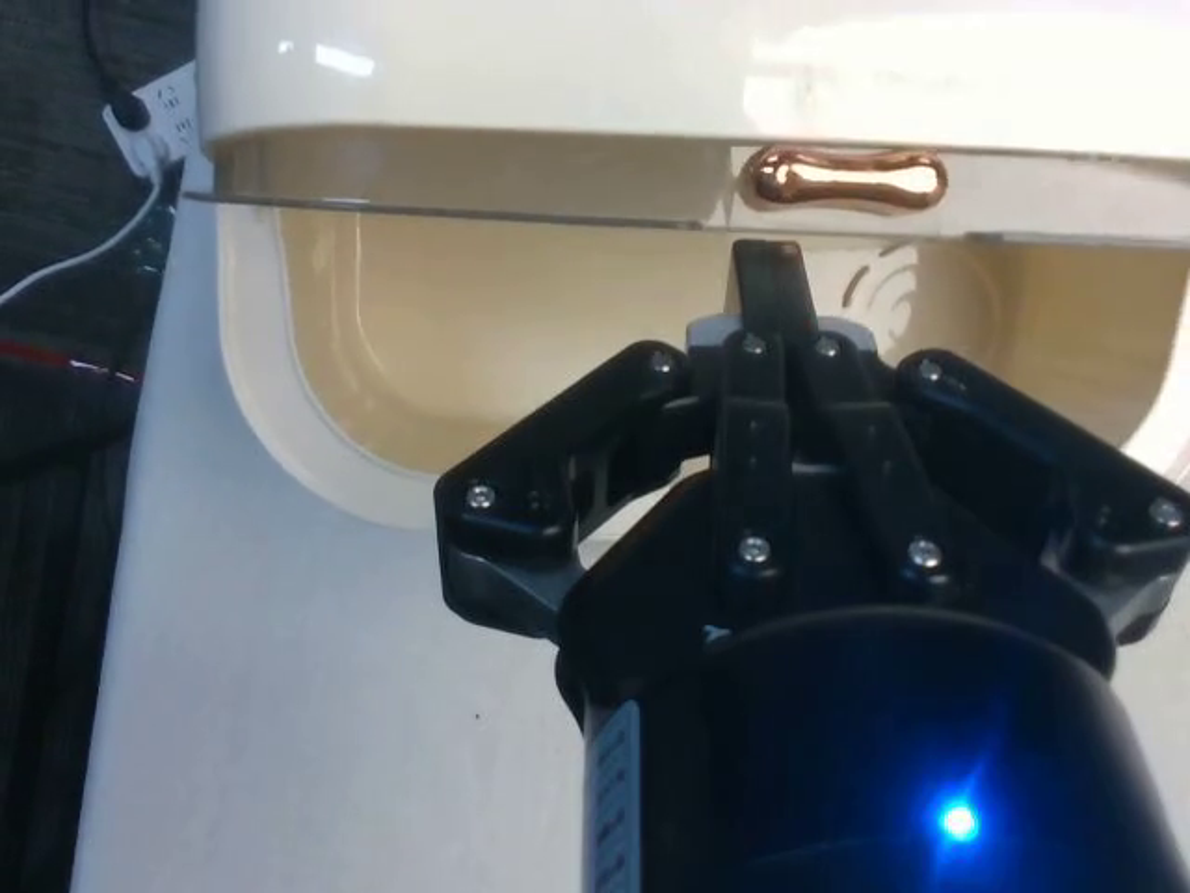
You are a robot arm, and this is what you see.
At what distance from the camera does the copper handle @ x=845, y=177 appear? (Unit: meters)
Close to 0.255 metres.
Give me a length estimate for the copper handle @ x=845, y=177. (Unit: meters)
Somewhere around 0.046 metres.
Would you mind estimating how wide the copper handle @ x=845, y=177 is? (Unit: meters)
Approximately 0.012 metres.
